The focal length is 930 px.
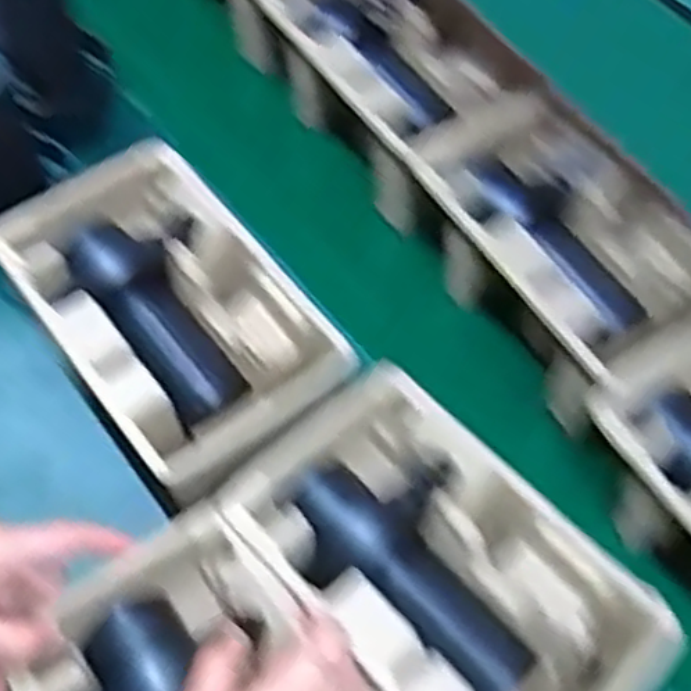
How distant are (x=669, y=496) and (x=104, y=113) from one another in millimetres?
556

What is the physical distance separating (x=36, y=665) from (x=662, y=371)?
42.2 centimetres

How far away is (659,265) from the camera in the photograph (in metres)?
0.655

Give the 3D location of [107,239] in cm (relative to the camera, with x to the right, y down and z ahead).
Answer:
(-16.8, -7.5, 66.2)

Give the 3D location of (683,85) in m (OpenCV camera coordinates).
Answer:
(0.344, -0.264, 0.960)

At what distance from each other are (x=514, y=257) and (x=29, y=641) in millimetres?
382

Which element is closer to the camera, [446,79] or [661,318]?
[661,318]

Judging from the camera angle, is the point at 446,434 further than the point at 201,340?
No

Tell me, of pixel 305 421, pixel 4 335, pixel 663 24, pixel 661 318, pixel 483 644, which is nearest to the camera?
pixel 483 644

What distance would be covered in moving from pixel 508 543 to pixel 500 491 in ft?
0.100

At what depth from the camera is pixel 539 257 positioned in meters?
0.633

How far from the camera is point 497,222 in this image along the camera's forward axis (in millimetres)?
653

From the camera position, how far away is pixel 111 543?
0.507m

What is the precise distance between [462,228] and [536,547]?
233 mm

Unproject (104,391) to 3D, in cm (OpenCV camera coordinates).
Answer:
(-14.5, 2.8, 56.3)

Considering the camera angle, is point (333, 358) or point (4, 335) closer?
point (333, 358)

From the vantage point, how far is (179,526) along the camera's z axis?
1.705 feet

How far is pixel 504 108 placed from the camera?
72.7 cm

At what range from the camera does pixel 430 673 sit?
1.568 feet

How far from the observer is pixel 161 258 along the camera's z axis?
25.41 inches

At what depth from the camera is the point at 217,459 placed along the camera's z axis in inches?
23.18

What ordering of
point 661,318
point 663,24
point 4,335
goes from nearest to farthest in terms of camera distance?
1. point 661,318
2. point 4,335
3. point 663,24

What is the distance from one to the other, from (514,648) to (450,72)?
0.451m
